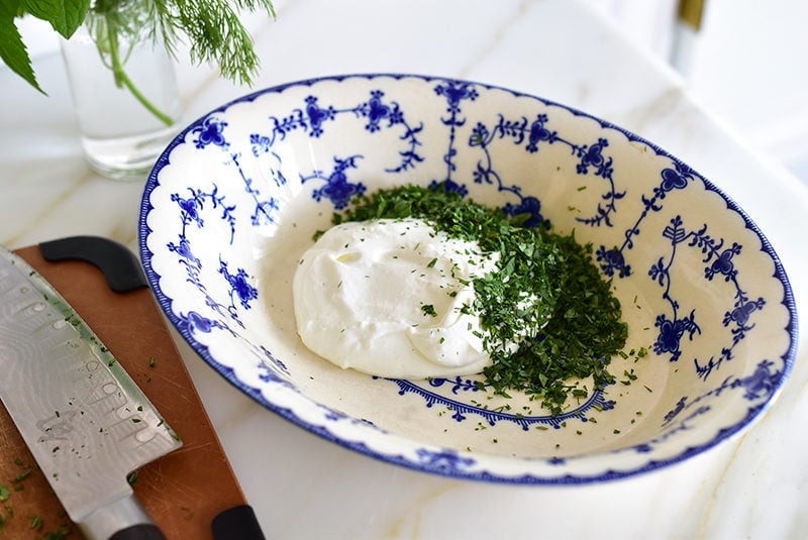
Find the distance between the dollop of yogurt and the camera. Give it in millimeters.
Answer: 470
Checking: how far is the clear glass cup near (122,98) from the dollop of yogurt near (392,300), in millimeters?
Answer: 158
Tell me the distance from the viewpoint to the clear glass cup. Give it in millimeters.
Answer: 535
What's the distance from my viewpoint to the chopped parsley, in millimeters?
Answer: 474
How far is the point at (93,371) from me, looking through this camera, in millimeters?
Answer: 442
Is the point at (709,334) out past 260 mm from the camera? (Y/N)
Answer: Y.
